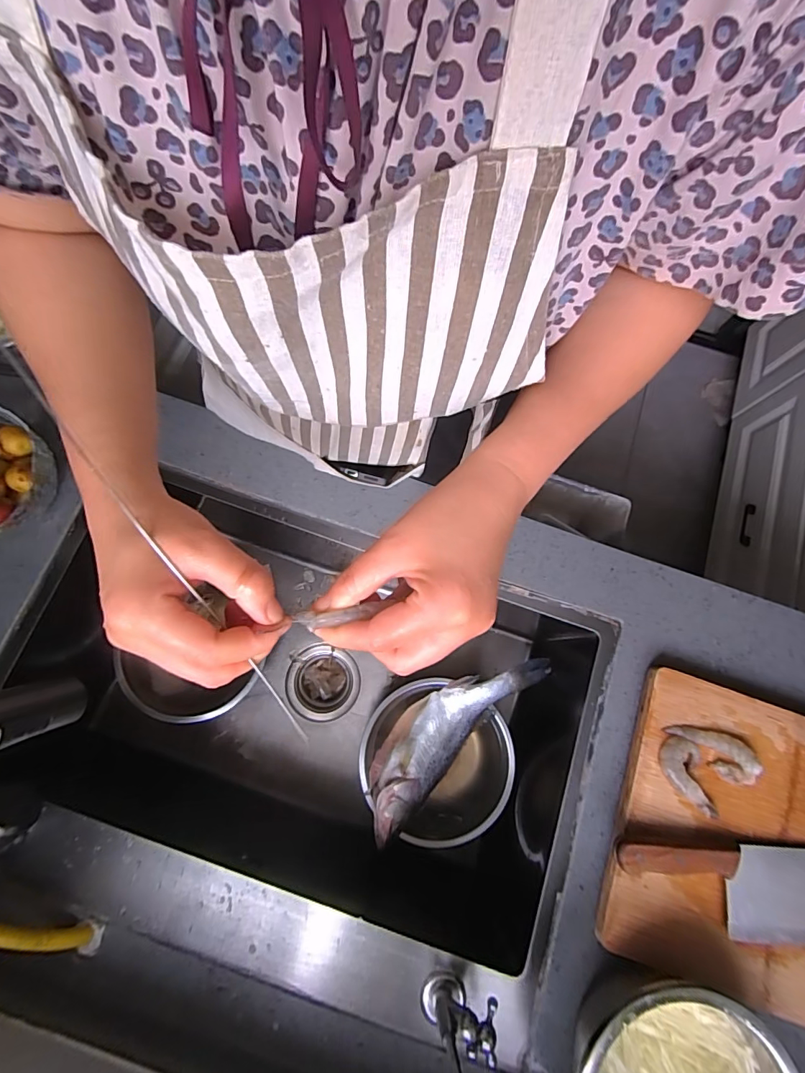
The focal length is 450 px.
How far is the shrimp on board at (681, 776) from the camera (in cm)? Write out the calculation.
Opposite edges: (683, 737), (705, 816)
Physical span ≈ 8.3 cm
Span in the image = √((705 - 683)² + (816 - 737)²) = 82 px
Distance = focal length × physical span / span in the image = 450 × 8.3 / 82 = 45.5 cm
